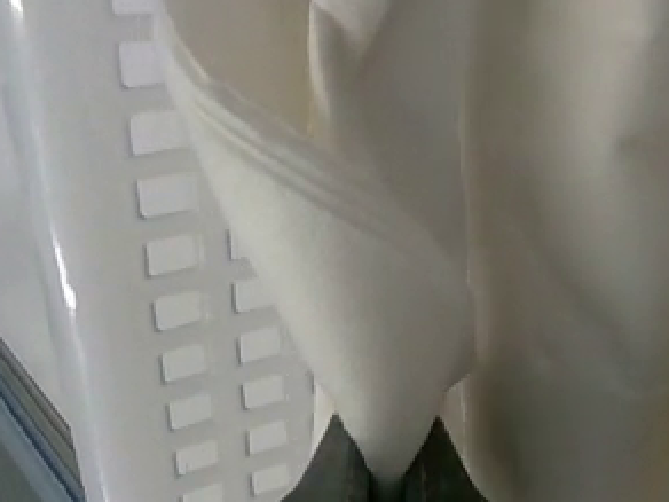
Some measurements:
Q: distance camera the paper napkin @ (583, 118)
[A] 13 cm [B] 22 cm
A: A
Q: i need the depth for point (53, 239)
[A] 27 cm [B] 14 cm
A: B
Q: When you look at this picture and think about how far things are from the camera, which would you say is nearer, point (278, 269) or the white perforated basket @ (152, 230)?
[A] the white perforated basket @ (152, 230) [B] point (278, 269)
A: B
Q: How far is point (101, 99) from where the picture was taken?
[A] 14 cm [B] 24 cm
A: A
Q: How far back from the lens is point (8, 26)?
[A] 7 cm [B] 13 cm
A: B
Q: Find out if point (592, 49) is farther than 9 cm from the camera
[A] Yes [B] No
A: A
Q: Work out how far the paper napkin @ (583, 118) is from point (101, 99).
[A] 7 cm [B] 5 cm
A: A
